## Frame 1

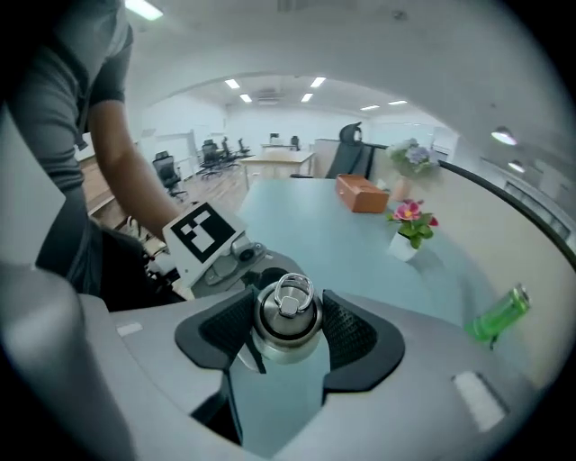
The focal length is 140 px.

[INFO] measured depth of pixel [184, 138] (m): 2.88
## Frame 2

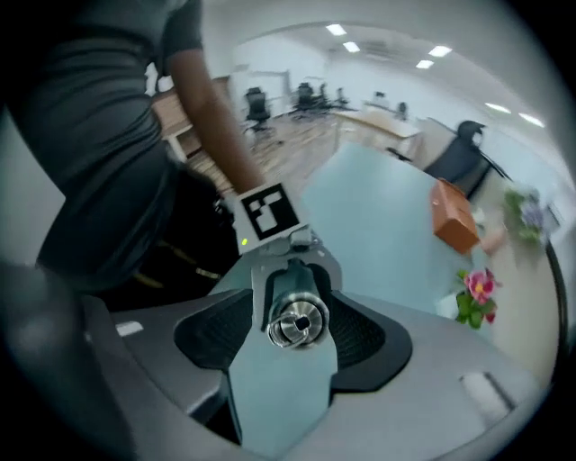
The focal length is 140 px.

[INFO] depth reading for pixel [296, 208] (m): 0.14
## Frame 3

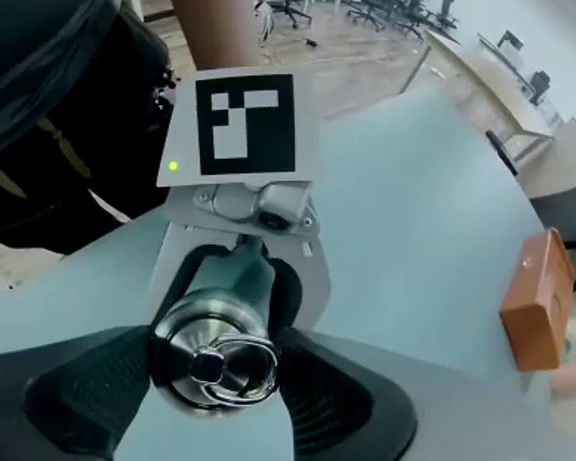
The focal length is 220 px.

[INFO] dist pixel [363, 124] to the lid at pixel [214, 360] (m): 0.43
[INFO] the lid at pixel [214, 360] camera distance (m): 0.07
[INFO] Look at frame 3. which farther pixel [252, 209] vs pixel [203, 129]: pixel [252, 209]
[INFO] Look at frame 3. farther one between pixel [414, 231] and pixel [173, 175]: pixel [414, 231]
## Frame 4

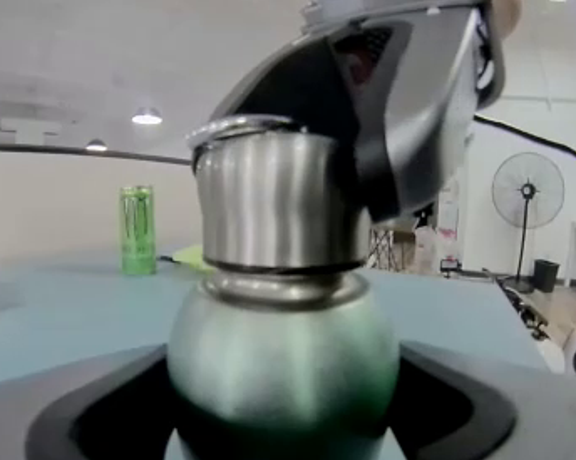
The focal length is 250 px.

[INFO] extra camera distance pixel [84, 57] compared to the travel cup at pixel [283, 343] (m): 2.90
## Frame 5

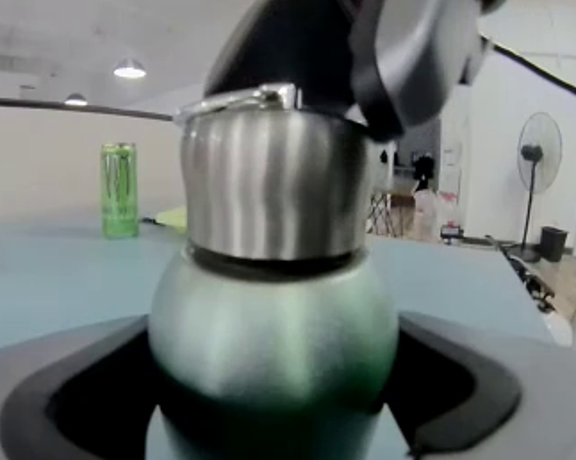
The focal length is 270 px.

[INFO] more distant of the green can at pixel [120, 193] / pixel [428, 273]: green can at pixel [120, 193]
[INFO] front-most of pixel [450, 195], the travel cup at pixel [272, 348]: travel cup at pixel [272, 348]
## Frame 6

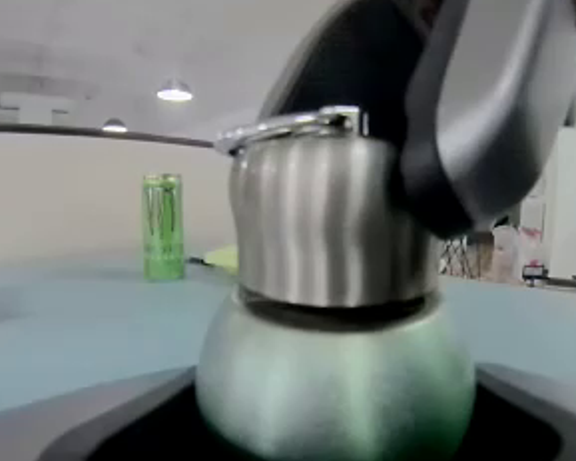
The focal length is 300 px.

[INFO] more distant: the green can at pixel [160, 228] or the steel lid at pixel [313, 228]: green can
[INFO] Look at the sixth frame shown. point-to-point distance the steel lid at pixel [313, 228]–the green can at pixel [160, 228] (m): 0.38
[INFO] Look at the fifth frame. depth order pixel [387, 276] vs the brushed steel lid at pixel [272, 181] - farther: pixel [387, 276]
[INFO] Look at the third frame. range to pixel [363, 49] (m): 2.11
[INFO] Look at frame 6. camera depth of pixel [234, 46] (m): 4.31
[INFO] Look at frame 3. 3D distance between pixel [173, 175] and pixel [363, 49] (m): 2.96
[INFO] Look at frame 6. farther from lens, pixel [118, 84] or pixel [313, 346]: pixel [118, 84]
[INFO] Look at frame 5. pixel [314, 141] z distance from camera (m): 0.06
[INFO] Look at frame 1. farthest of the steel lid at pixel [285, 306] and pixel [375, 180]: pixel [375, 180]
